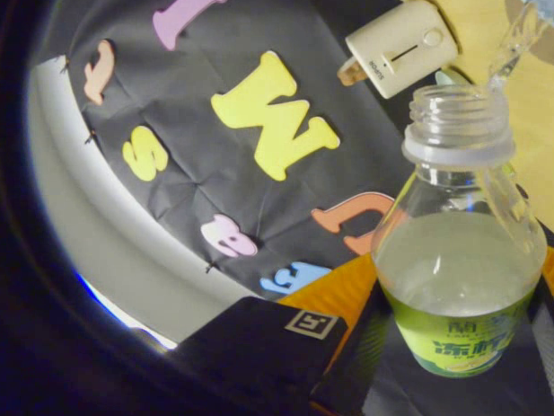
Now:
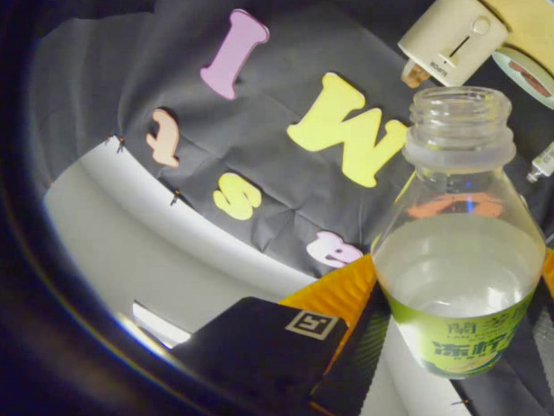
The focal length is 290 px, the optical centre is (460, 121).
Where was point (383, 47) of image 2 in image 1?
[331, 38]
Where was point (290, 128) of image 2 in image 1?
[215, 98]
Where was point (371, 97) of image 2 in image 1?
[302, 87]
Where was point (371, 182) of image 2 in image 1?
[280, 175]
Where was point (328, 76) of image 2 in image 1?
[267, 54]
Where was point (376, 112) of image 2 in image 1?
[304, 104]
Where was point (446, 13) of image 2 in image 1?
[403, 17]
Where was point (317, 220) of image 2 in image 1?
[217, 201]
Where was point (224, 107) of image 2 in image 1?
[161, 56]
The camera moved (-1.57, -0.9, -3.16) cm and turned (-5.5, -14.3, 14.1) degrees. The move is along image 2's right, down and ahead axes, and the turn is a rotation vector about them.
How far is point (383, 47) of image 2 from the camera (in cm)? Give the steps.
Match in image 1: (331, 38)
Lens distortion: too large to triangulate
Depth ≈ 76.4 cm
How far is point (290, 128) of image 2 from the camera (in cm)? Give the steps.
Match in image 1: (215, 98)
Lens distortion: too large to triangulate
Depth ≈ 84.0 cm
